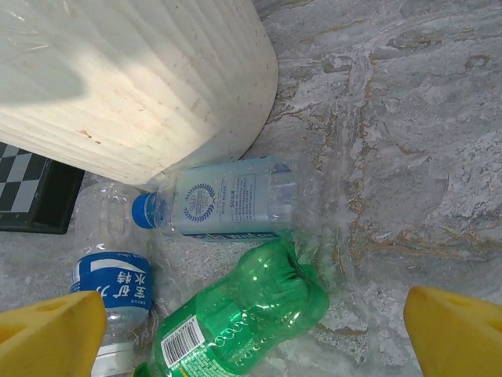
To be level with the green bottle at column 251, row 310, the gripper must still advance 0.064 m.
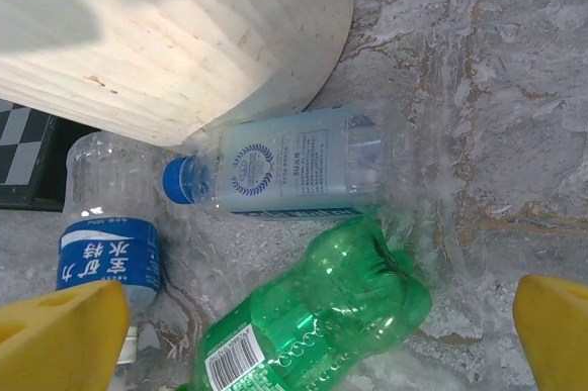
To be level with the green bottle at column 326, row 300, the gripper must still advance 0.059 m.
